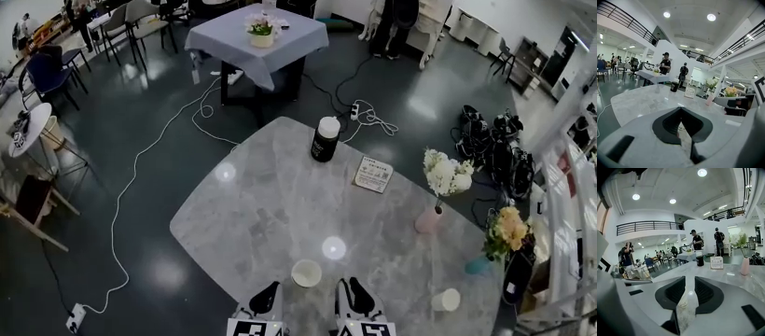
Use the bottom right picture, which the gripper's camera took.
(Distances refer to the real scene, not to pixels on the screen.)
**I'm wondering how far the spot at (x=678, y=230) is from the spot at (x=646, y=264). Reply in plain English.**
Straight line: 3.97 m.

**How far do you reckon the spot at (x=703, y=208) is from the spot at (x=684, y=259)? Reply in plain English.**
I get 6.87 m.

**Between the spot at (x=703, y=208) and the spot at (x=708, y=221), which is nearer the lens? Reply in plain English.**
The spot at (x=708, y=221) is the nearer one.

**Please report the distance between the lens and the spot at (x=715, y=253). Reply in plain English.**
Looks like 2.73 m.

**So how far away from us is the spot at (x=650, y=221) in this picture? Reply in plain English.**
Estimated at 3.62 m.

